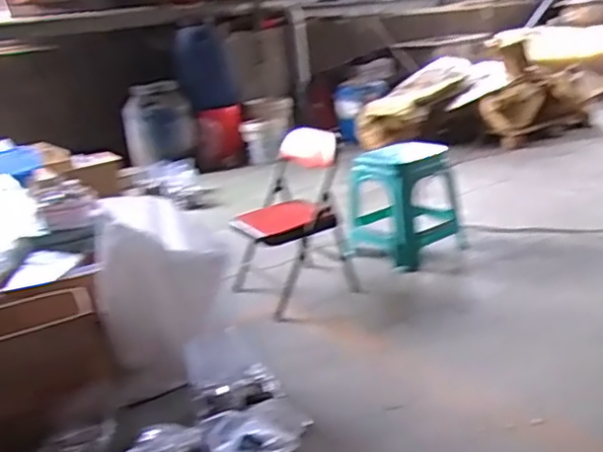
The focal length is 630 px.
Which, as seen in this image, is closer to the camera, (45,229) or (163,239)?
(163,239)

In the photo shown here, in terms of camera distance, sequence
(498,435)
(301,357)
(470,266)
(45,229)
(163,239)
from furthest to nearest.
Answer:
1. (470,266)
2. (45,229)
3. (301,357)
4. (163,239)
5. (498,435)

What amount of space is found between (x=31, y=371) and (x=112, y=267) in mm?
316

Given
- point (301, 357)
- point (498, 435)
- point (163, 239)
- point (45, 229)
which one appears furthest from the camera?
point (45, 229)

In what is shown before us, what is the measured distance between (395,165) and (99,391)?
1.27m

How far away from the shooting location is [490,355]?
1.80m

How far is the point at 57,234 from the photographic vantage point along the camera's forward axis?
2159 mm

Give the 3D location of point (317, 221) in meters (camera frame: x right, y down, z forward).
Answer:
(0.051, -0.014, 2.033)

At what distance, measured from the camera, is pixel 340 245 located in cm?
215.9

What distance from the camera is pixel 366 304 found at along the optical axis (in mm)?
2081

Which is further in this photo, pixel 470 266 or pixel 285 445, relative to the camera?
pixel 470 266

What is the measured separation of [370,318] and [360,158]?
2.326ft

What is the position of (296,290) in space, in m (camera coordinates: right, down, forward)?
(-0.016, 0.220, 2.169)

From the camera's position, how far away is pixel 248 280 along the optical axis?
2.32m

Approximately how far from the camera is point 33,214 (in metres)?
2.27

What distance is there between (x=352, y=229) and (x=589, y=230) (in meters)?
0.97

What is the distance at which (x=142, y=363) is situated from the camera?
1.72 m

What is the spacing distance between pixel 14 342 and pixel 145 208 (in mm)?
459

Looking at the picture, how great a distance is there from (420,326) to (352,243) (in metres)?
0.63

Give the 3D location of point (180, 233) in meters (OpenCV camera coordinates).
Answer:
(-0.314, 0.019, 1.671)

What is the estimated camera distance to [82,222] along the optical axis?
2154mm

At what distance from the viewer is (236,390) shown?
5.075ft

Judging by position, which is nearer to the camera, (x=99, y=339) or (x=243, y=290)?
(x=99, y=339)
